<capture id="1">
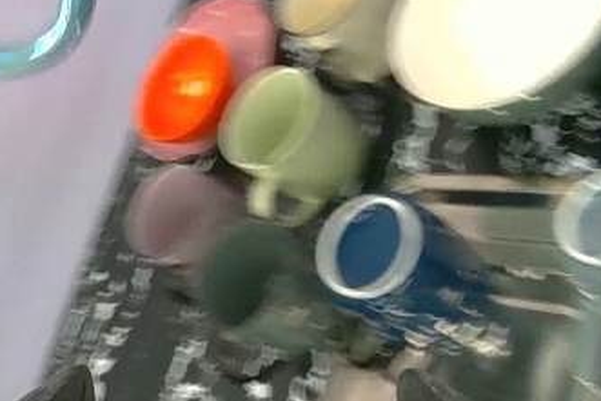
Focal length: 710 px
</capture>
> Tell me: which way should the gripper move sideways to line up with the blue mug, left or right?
Right.
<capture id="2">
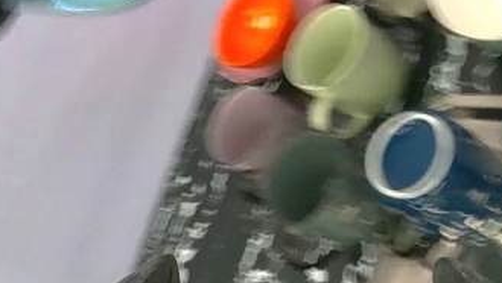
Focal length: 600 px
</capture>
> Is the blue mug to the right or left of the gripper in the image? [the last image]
Right.
